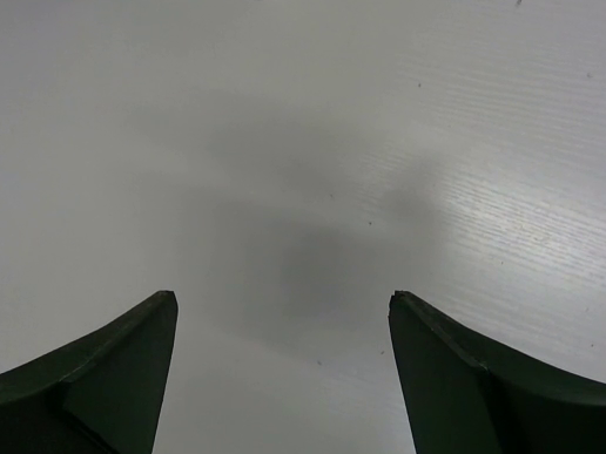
Input: Is it the case that the surface at (x=519, y=392) lies farther from the camera than the surface at (x=256, y=70)?
Output: No.
Input: How much distance separates the camera from the surface at (x=213, y=48)? In centimeters, please.
Output: 30.2 centimeters.
Input: The surface at (x=422, y=252) nearer to the lens than the surface at (x=181, y=421)?
Output: Yes.
Input: How much distance separates the camera from the surface at (x=91, y=323)? In centimeters, please.
Output: 33.7 centimeters.
Input: Please report the distance between the lens and the surface at (x=79, y=99). In centimeters, please.
Output: 32.7 centimeters.
